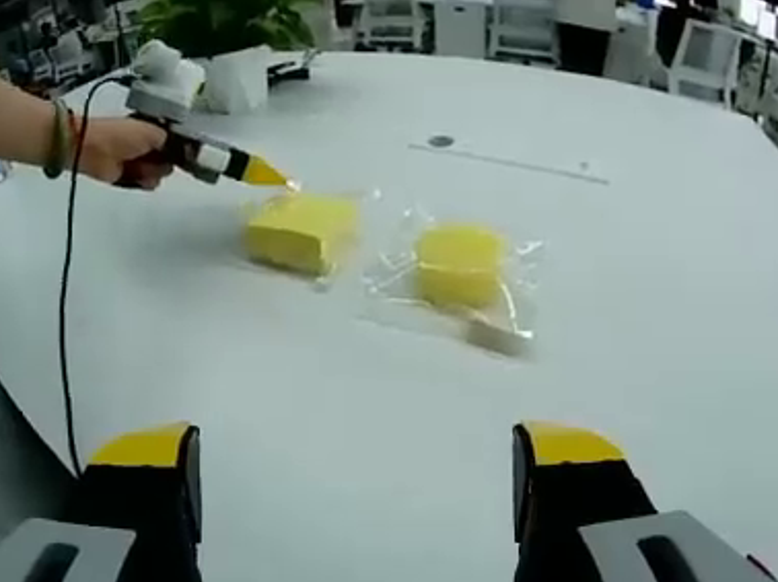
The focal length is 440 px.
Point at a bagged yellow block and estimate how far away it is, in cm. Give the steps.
Pixel: (299, 231)
Edges: (248, 228), (354, 239)
Size in pixels = √((354 − 248)² + (239 − 228)²) = 107 px
Physical size ≈ 10.5 cm
Distance = focal length × physical size ÷ size in pixels = 440 × 10.5 ÷ 107 = 43.2 cm
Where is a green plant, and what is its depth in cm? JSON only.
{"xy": [231, 9], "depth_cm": 70.4}
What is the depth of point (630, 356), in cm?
28.5
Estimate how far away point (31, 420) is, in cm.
27.1
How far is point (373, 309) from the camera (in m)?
0.36
